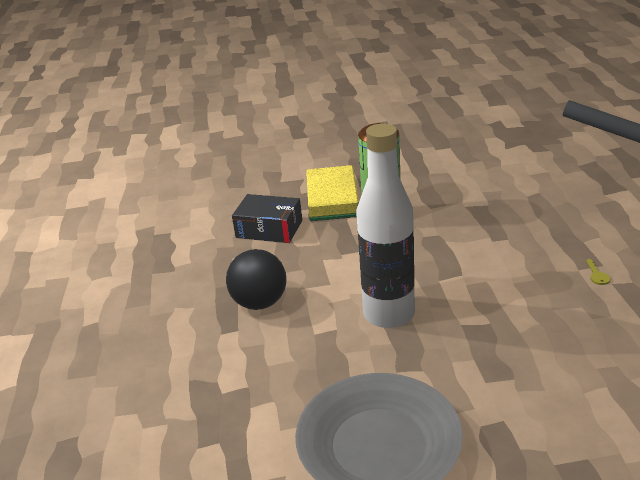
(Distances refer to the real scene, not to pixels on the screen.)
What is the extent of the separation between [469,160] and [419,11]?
2.460 feet

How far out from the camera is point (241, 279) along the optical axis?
85.6 cm

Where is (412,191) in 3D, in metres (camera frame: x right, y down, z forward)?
(0.134, -0.070, 1.096)

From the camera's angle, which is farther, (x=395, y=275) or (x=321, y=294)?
(x=321, y=294)

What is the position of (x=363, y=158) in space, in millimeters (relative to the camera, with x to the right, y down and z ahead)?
(56, -105, 972)

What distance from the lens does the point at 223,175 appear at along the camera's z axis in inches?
46.67

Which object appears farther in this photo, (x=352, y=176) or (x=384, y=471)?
(x=352, y=176)

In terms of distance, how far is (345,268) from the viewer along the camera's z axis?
953 mm

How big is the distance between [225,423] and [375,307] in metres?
0.209

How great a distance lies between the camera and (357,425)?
73.0 centimetres

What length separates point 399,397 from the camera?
2.451 feet

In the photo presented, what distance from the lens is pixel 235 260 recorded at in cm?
87.4

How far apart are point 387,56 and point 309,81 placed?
0.190m

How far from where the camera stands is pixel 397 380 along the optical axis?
2.480 ft

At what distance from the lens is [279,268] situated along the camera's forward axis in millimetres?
872

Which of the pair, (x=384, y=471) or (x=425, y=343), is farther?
(x=425, y=343)

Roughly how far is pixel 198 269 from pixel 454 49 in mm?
842

